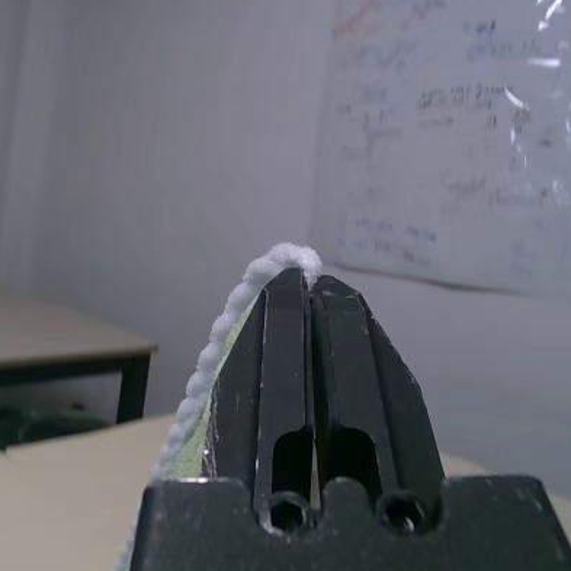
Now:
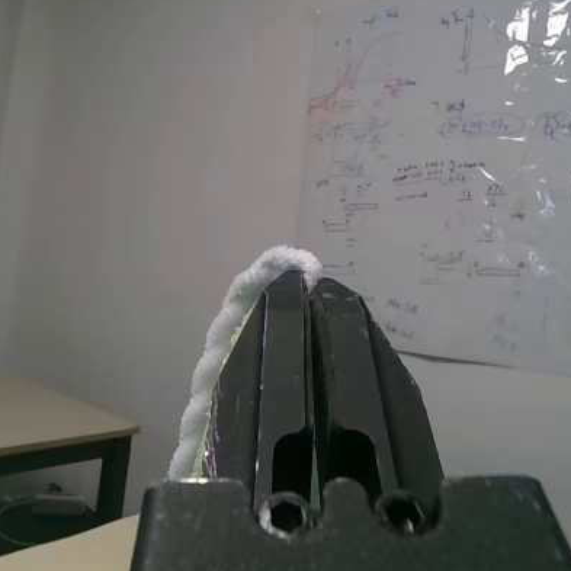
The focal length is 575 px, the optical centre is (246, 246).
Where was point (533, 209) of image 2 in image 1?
[561, 136]
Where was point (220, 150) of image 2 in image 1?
[241, 76]
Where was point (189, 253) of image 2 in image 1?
[208, 180]
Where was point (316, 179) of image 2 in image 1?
[338, 105]
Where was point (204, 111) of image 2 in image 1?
[225, 35]
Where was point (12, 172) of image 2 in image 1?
[32, 99]
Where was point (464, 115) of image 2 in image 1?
[494, 37]
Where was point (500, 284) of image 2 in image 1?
[521, 211]
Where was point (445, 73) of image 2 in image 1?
out of view
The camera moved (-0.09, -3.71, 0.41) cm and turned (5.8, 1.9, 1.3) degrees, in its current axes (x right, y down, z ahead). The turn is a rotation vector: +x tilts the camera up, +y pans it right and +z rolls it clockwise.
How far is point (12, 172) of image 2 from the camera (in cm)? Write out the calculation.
Match in image 1: (32, 99)
Lens distortion: small
Corrected for the turn = (32, 99) rotated by (-5.8, -1.9, -1.3) degrees = (12, 163)
Disparity in y = 163 - 172 = -9 px, too small to triangulate
Depth by eye ≈ 214.2 cm
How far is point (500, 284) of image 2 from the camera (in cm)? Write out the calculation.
Match in image 1: (521, 211)
Lens distortion: small
Corrected for the turn = (521, 211) rotated by (-5.8, -1.9, -1.3) degrees = (497, 263)
Disparity in y = 263 - 284 = -21 px
Pixels from centre = 263 - 246 = 17 px
Depth = (focal length · move down - pixels from centre · move ahead) / disparity = (575 · (-3.71) - 17 · 0.41) / (-21) = (-2133.25 - 6.97) / (-21) = -2140.22 / (-21) = 101.9 cm
